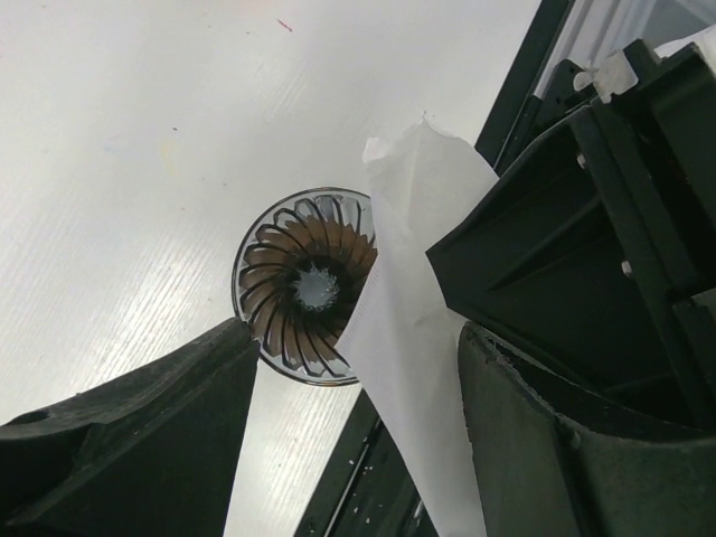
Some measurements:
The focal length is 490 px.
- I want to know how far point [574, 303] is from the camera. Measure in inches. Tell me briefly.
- Around 4.7 inches.
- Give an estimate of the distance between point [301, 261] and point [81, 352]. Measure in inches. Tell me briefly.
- It comes to 8.0 inches.
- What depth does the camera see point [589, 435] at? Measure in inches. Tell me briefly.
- Depth: 2.4 inches.
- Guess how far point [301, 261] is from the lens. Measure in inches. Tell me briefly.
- About 12.7 inches.
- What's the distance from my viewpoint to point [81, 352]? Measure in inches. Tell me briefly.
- That's 15.1 inches.
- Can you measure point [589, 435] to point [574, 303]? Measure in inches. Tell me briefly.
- It's about 2.5 inches.
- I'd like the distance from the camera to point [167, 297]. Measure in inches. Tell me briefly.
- Close to 15.8 inches.
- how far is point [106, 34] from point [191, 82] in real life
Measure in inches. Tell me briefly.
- I'd say 3.0 inches.
